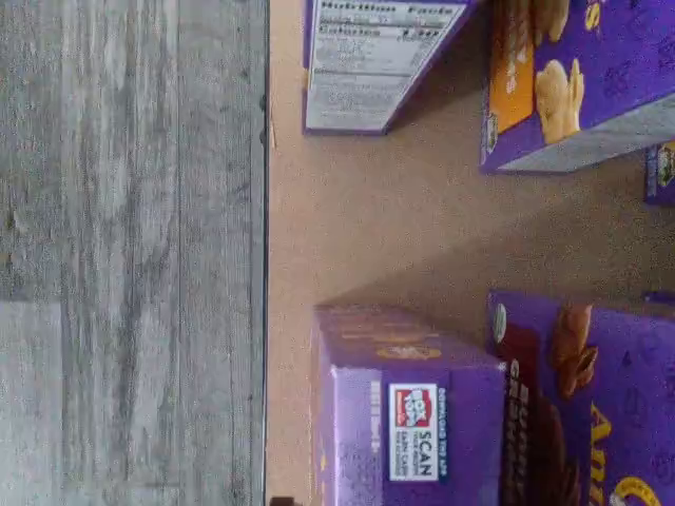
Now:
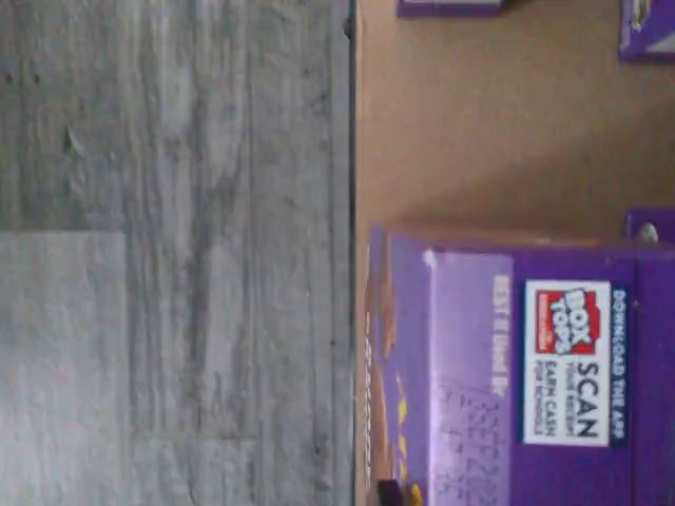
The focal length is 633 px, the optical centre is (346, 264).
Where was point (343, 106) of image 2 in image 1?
[260, 195]
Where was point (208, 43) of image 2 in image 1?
[143, 139]
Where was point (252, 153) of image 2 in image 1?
[180, 232]
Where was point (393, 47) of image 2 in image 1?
[300, 158]
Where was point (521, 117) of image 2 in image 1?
[401, 215]
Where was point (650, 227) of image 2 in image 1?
[501, 306]
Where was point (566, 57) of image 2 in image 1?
[436, 170]
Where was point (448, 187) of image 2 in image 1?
[345, 270]
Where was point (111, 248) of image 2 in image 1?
[49, 315]
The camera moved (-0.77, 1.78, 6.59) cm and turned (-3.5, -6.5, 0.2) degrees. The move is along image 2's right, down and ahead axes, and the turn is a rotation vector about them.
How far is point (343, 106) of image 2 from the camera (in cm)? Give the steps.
In image 1: (260, 195)
Lens distortion: small
Corrected for the turn = (260, 195) rotated by (3.5, 6.5, -0.2) degrees = (332, 156)
Shift in y = 156 - 106 = 50 px
Pixels from centre = 156 - 264 = -108 px
Depth = (focal length · move down - pixels from centre · move ahead) / shift = (633 · 1.78 - (-108) · 6.59) / 50 = (1126.74 - (-711.72)) / 50 = 1838.46 / 50 = 36.8 cm
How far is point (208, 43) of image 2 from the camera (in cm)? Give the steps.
In image 1: (143, 139)
Lens distortion: small
Corrected for the turn = (143, 139) rotated by (3.5, 6.5, -0.2) degrees = (217, 103)
Shift in y = 103 - 43 = 60 px
Pixels from centre = 103 - 264 = -161 px
Depth = (focal length · move down - pixels from centre · move ahead) / shift = (633 · 1.78 - (-161) · 6.59) / 60 = (1126.74 - (-1060.99)) / 60 = 2187.73 / 60 = 36.5 cm
